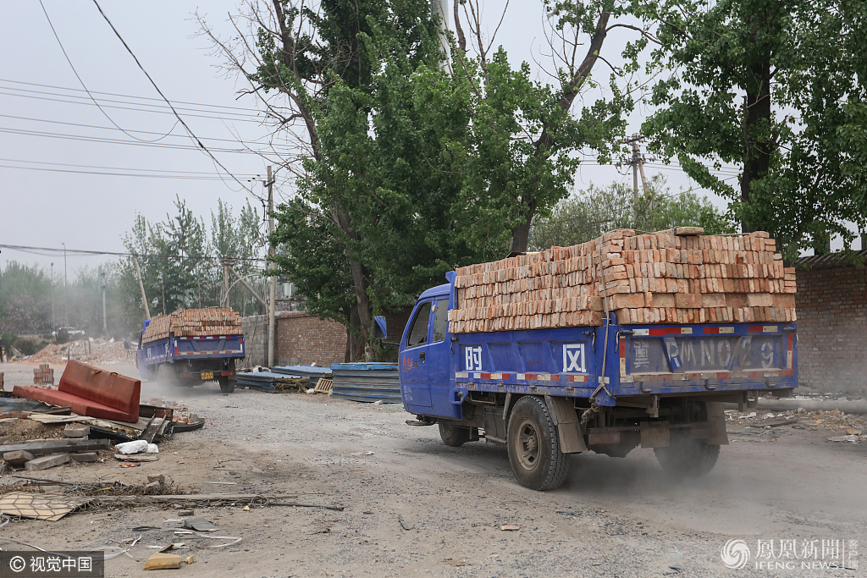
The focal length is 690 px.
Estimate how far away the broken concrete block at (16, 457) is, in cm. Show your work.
Opposite edges: (3, 459), (33, 455)
True span ~ 36.3 cm
Apparent span = sqrt((33 - 3)**2 + (459 - 455)**2) = 30 px
Depth = focal length * true span / apparent span = 690 * 36.3 / 30 = 834.9 cm
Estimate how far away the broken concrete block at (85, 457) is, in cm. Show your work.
Opposite edges: (71, 458), (97, 456)
True span ~ 34.1 cm
Apparent span = sqrt((97 - 71)**2 + (458 - 456)**2) = 26 px
Depth = focal length * true span / apparent span = 690 * 34.1 / 26 = 905.0 cm
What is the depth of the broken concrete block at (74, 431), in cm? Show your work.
Opposite edges: (63, 430), (89, 430)
True span ~ 35.1 cm
Apparent span = 89 - 63 = 26 px
Depth = focal length * true span / apparent span = 690 * 35.1 / 26 = 931.5 cm
